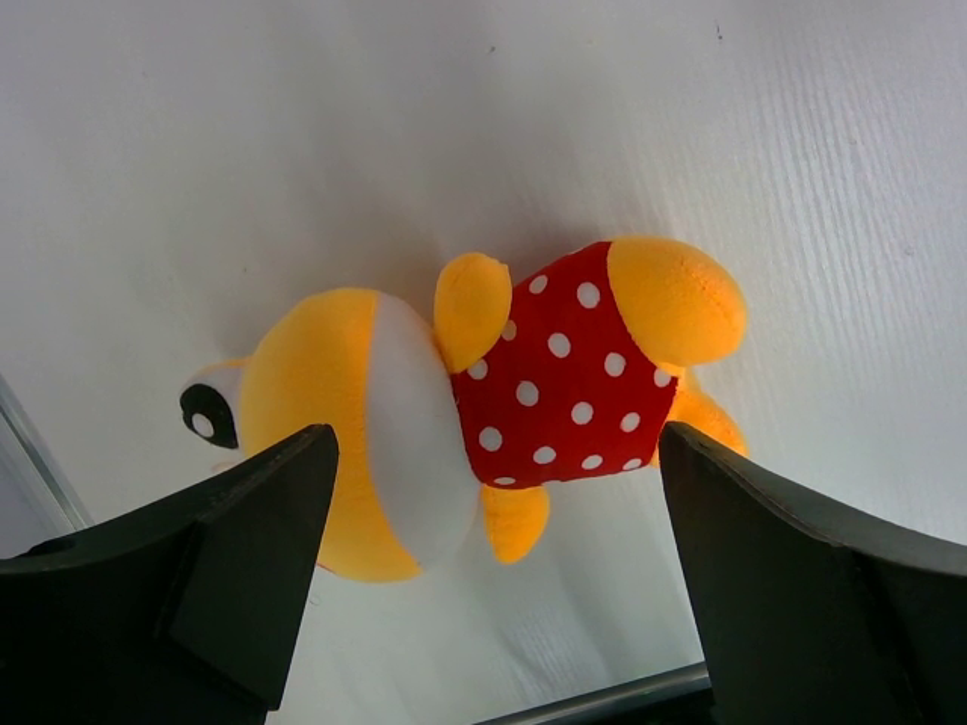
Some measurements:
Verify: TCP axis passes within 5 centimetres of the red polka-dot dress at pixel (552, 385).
yes
